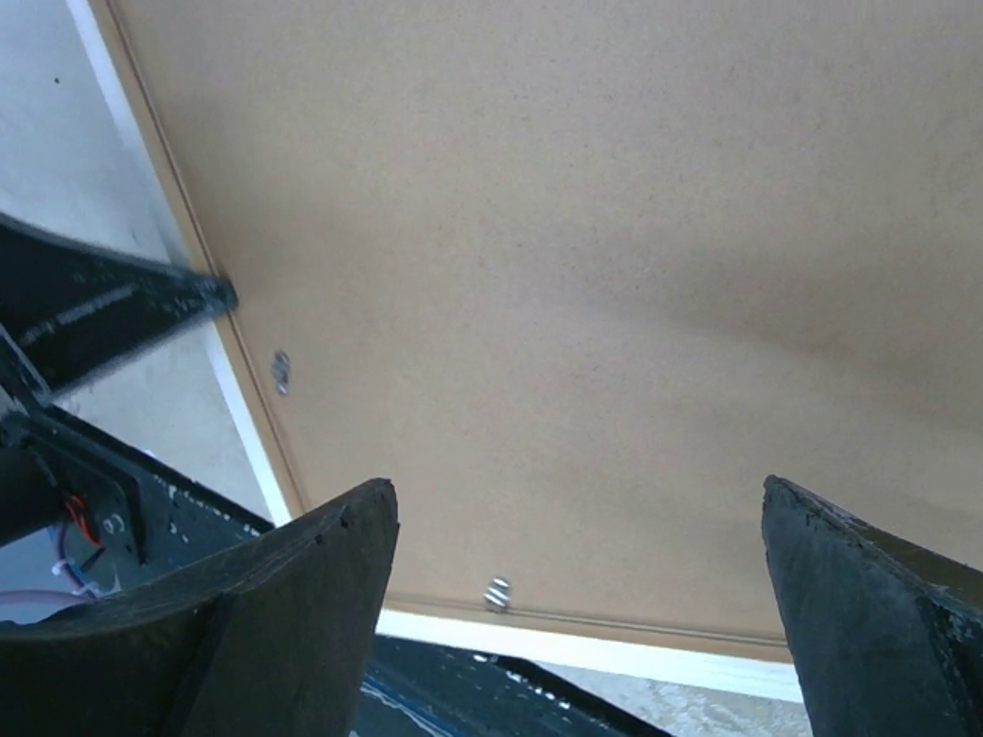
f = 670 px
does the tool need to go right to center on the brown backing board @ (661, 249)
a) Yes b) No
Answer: a)
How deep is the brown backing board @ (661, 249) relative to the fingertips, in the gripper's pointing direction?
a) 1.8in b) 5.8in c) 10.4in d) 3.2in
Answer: d)
